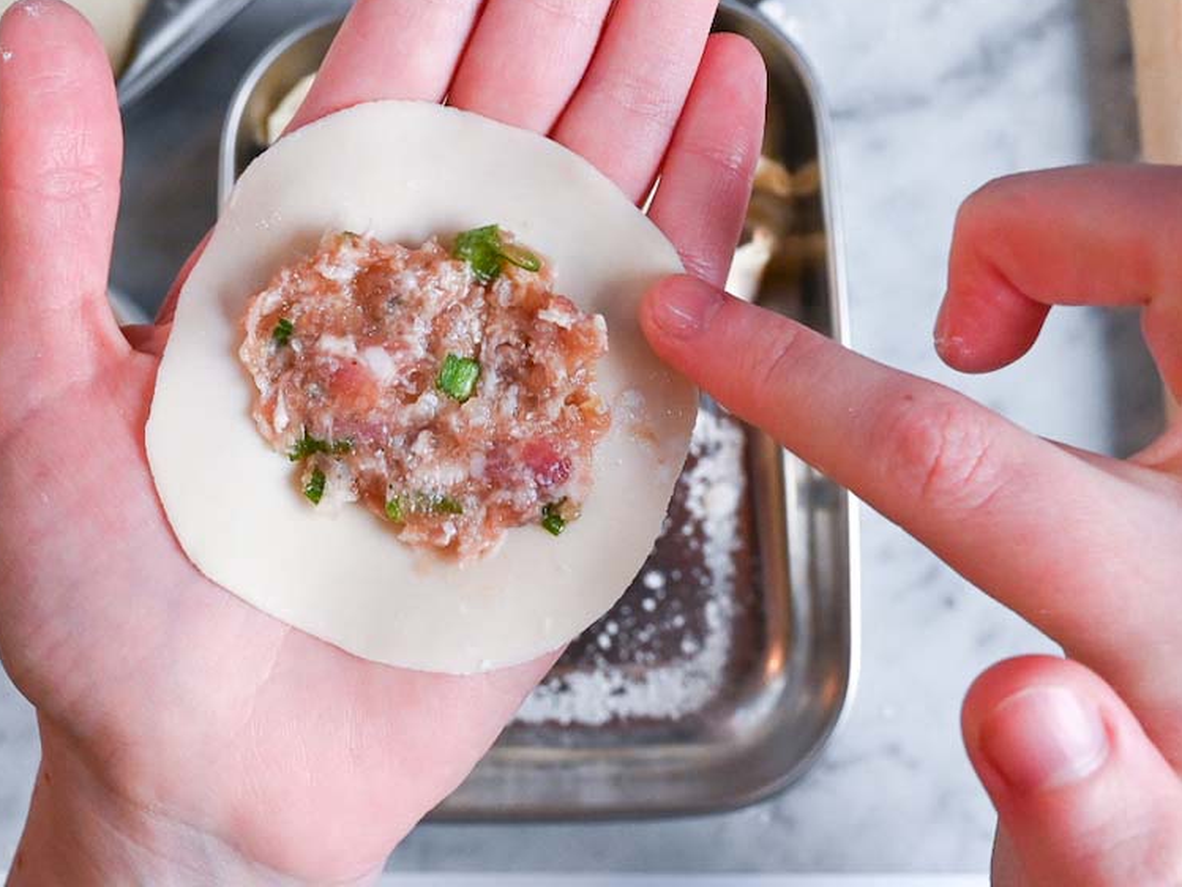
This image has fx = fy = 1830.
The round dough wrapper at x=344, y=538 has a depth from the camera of 13 in.
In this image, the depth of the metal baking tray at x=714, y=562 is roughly 17 in.
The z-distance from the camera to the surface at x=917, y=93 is 17 in.
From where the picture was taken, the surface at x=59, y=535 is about 13 in away.
